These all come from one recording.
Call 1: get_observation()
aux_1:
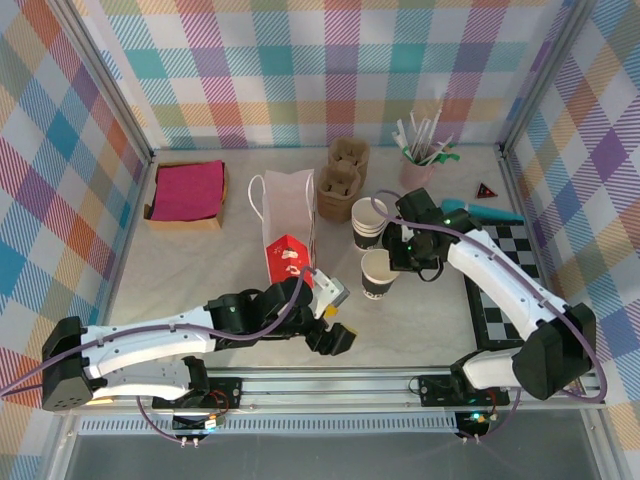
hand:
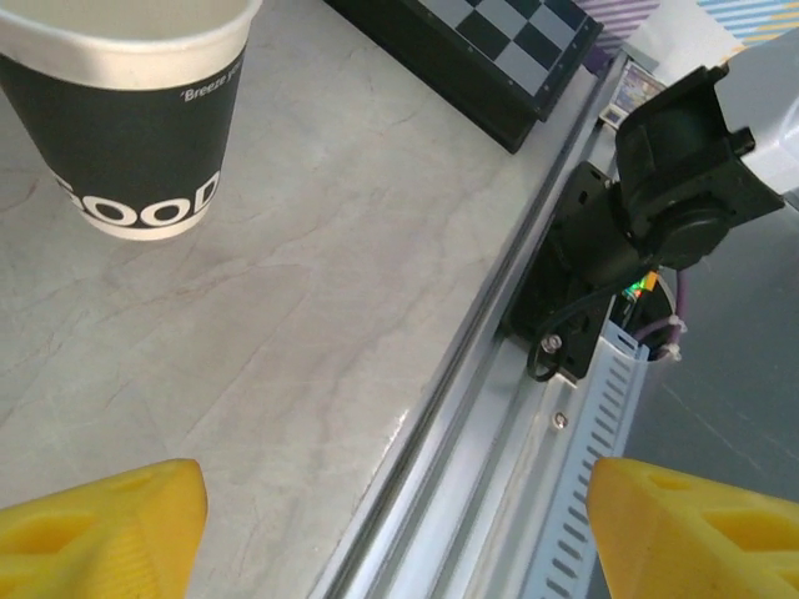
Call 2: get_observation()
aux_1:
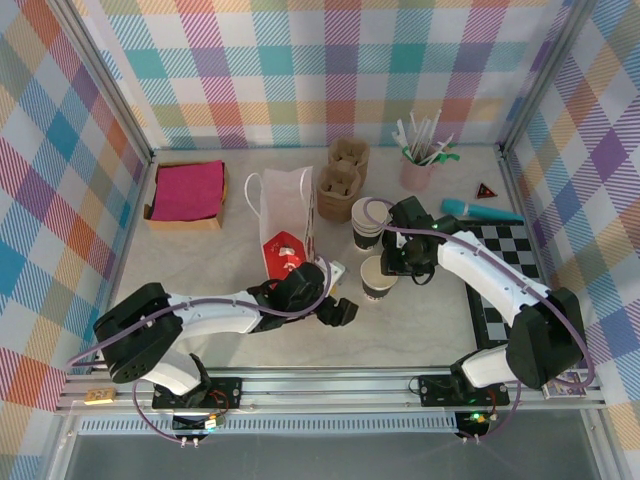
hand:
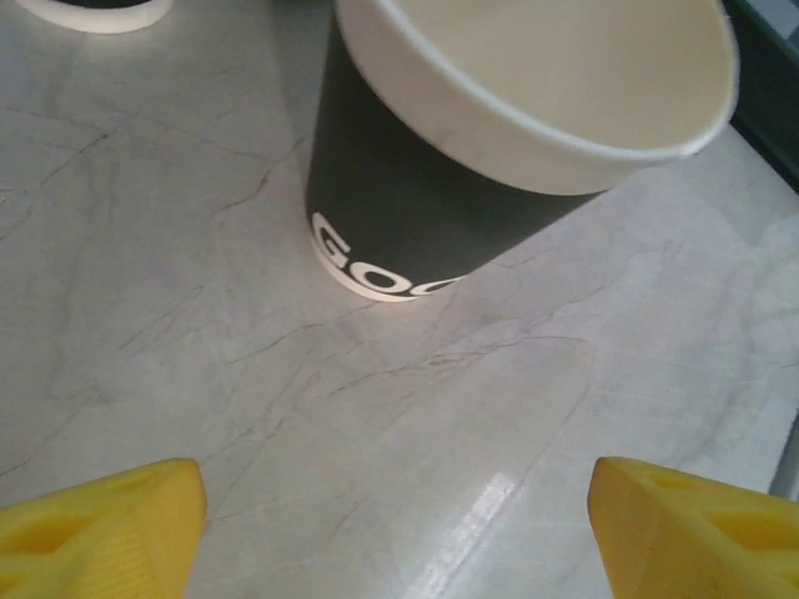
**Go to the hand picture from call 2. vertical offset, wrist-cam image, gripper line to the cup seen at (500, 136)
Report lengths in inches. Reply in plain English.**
Go 2.4 in up.

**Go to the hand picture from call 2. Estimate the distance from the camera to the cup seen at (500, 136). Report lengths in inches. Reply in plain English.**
Maybe 3.1 in.

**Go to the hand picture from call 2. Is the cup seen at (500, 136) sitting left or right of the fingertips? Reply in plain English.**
Right.

